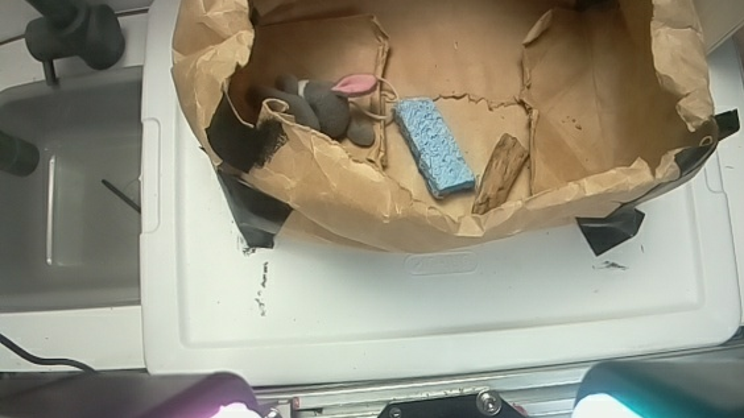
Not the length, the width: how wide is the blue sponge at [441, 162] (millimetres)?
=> ~28 mm
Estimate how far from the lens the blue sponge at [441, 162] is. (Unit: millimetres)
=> ~279 mm
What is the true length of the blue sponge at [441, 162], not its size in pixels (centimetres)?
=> ~6.6 cm
